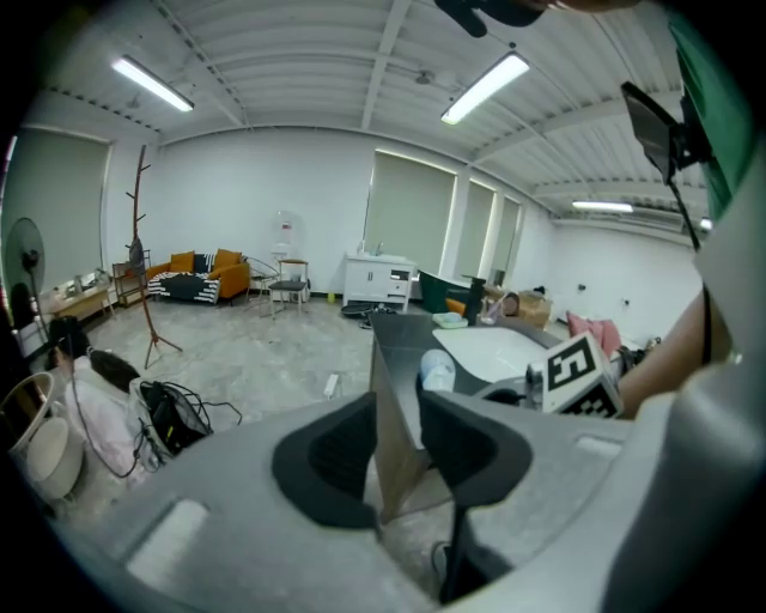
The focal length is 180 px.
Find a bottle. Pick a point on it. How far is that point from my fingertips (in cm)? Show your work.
Where the fingertips would meet: pixel (405, 385), depth ≈ 11.0 cm
Bottle: pixel (438, 371), depth ≈ 29.8 cm
Forward = object depth - fingertip depth = 29.8 - 11.0 = 18.8 cm
Right of the fingertips ≈ 7.1 cm
Down from the fingertips ≈ 6.7 cm
Total distance = √(forward² + right² + down²) = √(18.8² + 7.1² + 6.7²) = 21.2 cm
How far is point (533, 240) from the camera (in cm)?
361.6
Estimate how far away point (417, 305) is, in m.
3.10
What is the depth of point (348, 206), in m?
2.49
